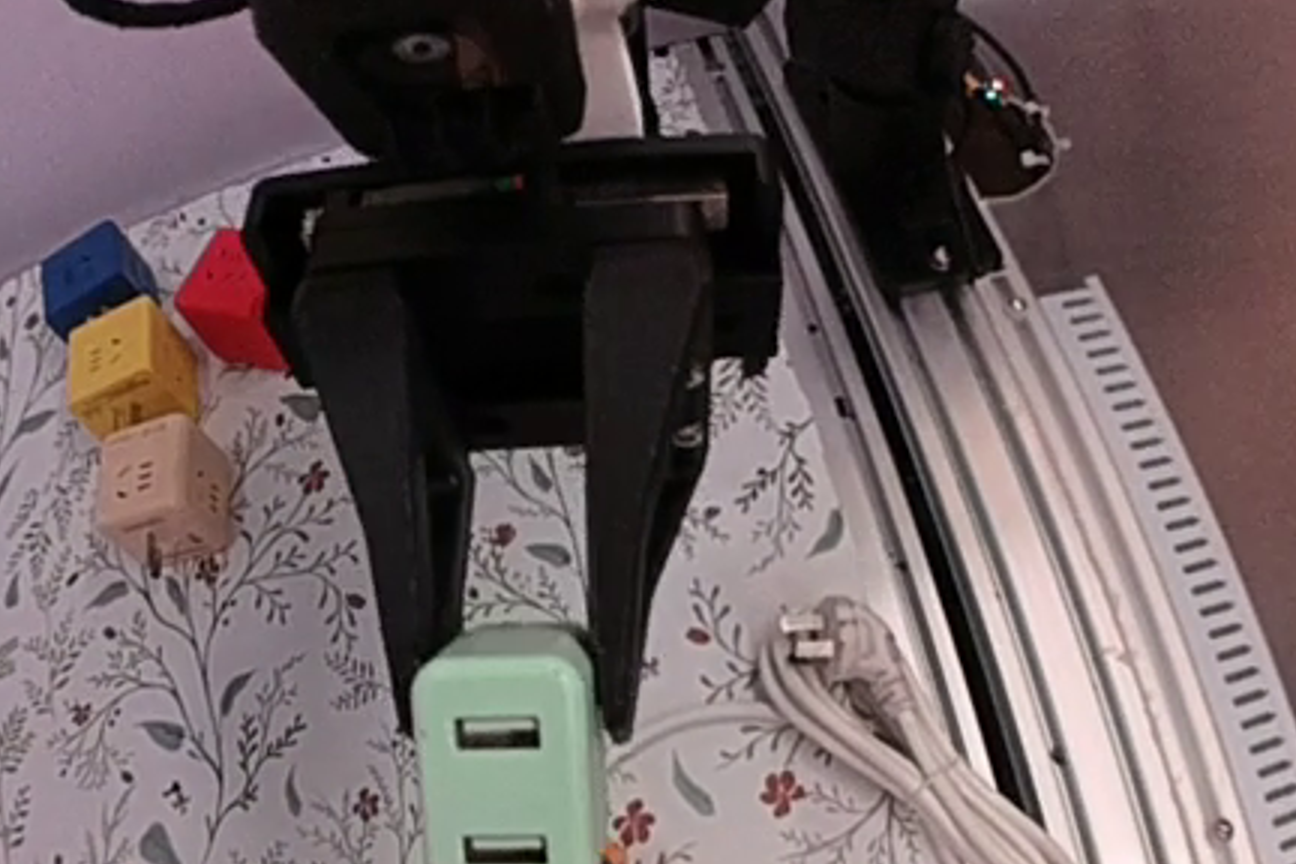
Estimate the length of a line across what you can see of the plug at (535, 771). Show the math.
Actual size ≈ 2.6 cm
Opposite edges: (422, 782), (601, 765)
Size in pixels = √((601 - 422)² + (782 - 765)²) = 180 px
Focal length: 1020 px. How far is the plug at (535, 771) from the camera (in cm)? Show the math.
Depth = focal length · actual size / size in pixels = 1020 · 2.6 / 180 = 14.7 cm
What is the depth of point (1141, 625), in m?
0.411
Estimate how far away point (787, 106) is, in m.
0.581
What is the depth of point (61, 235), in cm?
73.5
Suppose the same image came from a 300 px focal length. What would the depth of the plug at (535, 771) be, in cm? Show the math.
Depth = focal length · actual size / size in pixels = 300 · 2.6 / 180 = 4.3 cm
